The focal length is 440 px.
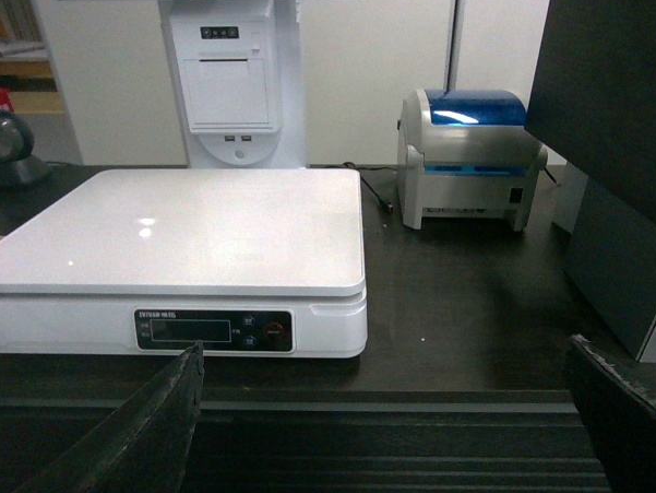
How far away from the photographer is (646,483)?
0.07 meters

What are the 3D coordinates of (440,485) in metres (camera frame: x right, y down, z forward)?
(0.114, 0.243, 0.435)

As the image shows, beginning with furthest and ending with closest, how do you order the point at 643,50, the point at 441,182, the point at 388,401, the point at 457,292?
the point at 441,182 > the point at 457,292 > the point at 388,401 > the point at 643,50

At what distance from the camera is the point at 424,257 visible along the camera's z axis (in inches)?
22.19

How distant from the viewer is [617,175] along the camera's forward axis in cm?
32.4

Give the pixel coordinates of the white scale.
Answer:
(189, 229)

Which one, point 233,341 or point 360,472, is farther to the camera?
point 360,472

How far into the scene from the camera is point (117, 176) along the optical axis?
584 millimetres

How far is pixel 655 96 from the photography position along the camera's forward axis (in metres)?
0.29

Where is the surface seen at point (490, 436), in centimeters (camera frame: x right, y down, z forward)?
(15.4, 18.0, 40.5)

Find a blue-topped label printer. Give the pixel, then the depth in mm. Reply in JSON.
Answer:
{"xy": [472, 155], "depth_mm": 570}

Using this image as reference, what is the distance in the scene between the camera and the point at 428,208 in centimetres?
61.2

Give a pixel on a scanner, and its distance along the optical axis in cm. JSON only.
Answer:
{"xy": [2, 145], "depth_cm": 77.3}

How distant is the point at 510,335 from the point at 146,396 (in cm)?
41.5

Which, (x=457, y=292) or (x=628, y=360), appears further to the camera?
(x=457, y=292)

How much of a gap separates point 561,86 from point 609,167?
4.69 inches

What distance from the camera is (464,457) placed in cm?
41.8

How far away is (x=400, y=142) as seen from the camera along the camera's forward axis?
703 millimetres

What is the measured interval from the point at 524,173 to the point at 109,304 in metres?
0.51

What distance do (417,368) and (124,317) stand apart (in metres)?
0.26
